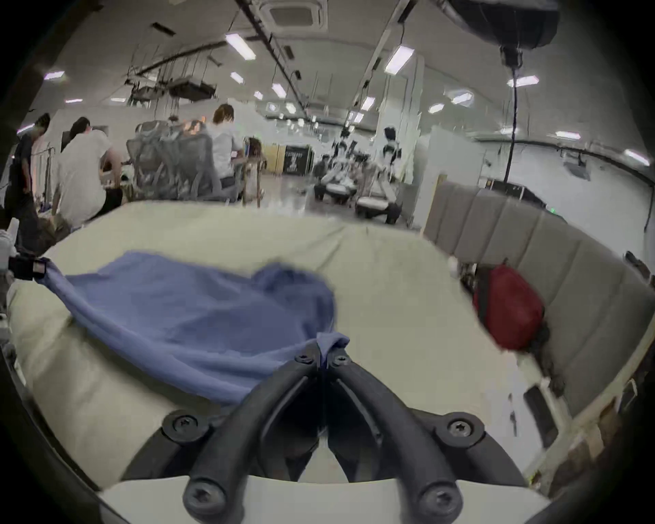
From the viewpoint of this photo, pixel column 269, row 146 is 6.43 metres away.
From the viewpoint of this photo, pixel column 365, row 199 is 2.86 metres away.
From the viewpoint of this photo, pixel column 359, row 186 is 3.72 metres away.
